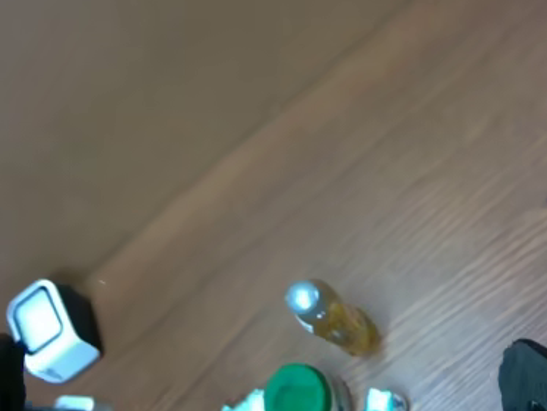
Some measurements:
What's the distance between point (487, 216) and point (153, 341) in cm? Answer in JSON. -> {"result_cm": 47}
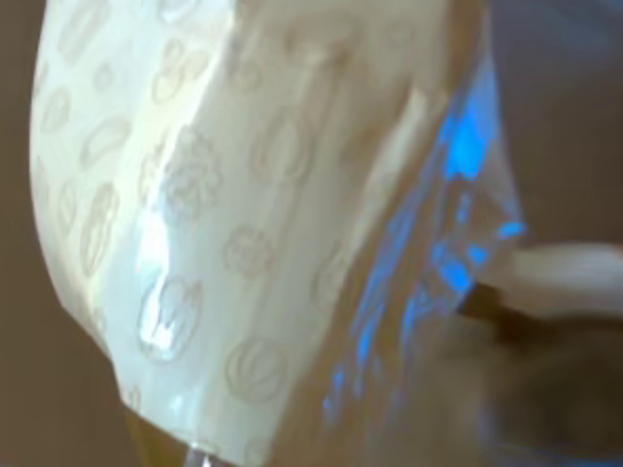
What's the distance between point (302, 238) and point (251, 425) in cm? Answer in JSON. -> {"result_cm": 2}
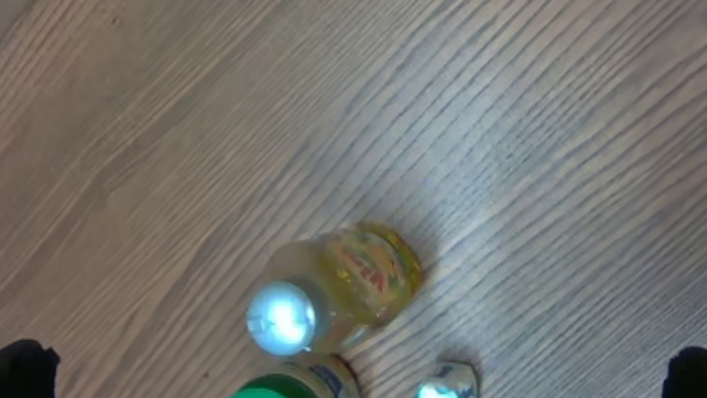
What's the distance between point (224, 29) and point (426, 267) in cm? Answer in JSON. -> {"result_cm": 23}
